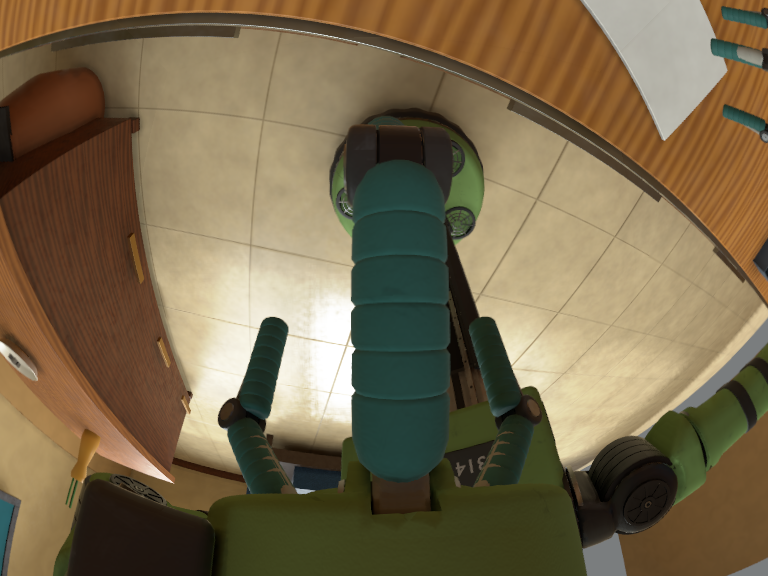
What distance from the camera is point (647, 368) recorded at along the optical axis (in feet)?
8.081

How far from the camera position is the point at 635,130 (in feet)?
1.006

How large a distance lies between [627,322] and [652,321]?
33.8cm

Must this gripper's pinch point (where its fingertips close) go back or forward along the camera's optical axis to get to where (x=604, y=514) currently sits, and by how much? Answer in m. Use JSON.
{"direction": "forward", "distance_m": 0.070}

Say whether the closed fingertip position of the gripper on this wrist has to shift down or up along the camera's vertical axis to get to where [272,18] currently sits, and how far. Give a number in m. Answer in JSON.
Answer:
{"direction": "up", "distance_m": 0.290}

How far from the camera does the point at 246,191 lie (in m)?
1.233

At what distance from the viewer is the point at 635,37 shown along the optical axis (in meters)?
0.216

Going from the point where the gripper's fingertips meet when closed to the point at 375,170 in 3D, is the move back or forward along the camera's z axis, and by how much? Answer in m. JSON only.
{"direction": "back", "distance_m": 0.088}

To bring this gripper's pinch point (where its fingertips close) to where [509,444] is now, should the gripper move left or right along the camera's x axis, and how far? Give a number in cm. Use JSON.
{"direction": "right", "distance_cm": 4.5}

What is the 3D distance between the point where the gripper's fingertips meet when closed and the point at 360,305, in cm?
8.9

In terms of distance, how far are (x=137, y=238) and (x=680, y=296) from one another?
362.3cm

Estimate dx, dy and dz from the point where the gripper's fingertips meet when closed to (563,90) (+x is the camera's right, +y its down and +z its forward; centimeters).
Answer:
(21.4, -23.0, 15.6)

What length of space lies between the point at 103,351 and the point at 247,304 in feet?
2.749

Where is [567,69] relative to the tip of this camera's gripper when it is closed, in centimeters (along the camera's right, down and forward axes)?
(21.5, -25.0, 13.7)

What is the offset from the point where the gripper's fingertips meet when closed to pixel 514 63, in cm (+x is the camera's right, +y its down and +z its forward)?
(14.5, -24.3, 14.1)

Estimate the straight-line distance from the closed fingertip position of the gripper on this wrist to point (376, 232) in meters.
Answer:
0.091

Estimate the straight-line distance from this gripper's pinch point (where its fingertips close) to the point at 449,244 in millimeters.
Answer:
817

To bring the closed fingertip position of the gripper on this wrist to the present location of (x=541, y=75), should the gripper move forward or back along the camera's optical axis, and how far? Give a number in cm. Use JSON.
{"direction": "forward", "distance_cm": 14.7}

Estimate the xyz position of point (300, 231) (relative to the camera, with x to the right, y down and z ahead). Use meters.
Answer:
(-0.373, -0.252, 1.381)

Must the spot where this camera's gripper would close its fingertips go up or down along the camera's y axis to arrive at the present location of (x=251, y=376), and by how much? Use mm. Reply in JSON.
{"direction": "down", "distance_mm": 40}
